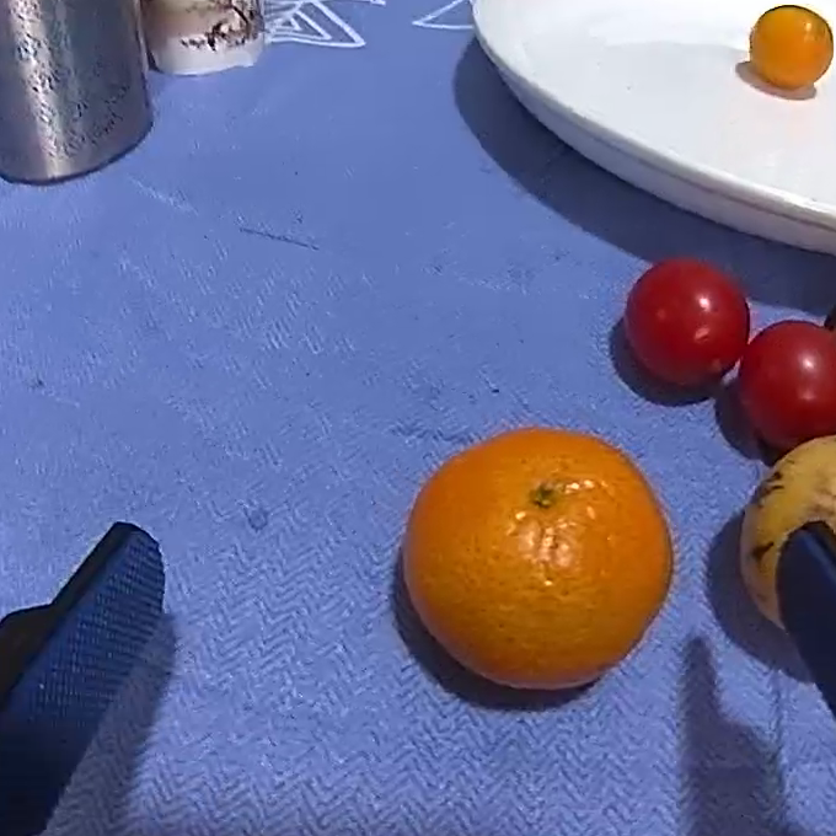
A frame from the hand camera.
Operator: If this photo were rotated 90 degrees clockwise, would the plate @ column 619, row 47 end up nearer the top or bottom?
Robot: Bottom.
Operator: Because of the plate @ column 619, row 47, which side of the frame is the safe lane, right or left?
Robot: Left.
